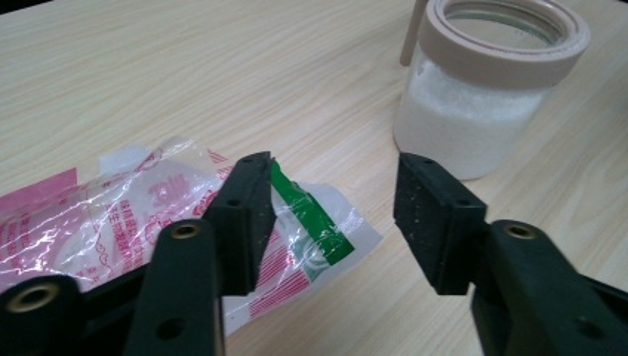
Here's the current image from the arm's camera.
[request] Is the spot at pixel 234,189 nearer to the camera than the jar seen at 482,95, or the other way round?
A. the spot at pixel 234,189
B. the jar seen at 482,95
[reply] A.
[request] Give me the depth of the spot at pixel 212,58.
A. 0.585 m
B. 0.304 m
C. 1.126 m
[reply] B.
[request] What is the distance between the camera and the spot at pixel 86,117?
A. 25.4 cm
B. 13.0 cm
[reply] A.
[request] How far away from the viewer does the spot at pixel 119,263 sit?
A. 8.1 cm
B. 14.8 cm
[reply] B.
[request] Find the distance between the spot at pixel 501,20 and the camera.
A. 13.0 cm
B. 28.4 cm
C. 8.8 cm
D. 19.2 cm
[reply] D.
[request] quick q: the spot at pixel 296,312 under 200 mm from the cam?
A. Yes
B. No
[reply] A.
